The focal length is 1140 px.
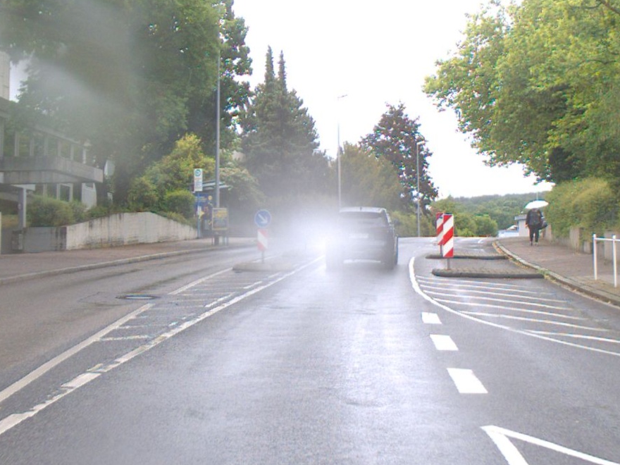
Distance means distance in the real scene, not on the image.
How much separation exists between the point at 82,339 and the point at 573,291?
12.4m

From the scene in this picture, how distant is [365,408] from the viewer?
9172 millimetres

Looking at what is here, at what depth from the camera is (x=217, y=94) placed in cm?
4938

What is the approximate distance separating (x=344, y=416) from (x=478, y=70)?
49.5 m

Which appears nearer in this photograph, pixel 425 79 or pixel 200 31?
pixel 200 31

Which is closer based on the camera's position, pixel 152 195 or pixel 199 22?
pixel 199 22

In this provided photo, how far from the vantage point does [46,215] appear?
39.3 metres

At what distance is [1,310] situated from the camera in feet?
54.3

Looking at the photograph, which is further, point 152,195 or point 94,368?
point 152,195

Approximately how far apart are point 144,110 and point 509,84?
19050 millimetres

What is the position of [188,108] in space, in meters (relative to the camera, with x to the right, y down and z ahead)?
(-5.19, -5.04, 48.32)

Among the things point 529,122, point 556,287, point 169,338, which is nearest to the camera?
point 169,338

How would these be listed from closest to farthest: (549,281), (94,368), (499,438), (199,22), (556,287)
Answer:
1. (499,438)
2. (94,368)
3. (556,287)
4. (549,281)
5. (199,22)

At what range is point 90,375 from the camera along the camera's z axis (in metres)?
10.5

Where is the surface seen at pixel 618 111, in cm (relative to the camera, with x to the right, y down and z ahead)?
(768, -287, 2853)

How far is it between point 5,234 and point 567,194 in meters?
23.4

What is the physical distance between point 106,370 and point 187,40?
1310 inches

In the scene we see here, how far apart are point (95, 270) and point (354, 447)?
68.2 ft

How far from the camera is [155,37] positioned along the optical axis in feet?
144

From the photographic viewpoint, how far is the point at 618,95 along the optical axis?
28.3m

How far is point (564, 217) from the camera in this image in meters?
44.6

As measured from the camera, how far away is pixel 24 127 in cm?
4265

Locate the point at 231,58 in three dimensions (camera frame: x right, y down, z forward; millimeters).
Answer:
(-3581, -7564, 51422)
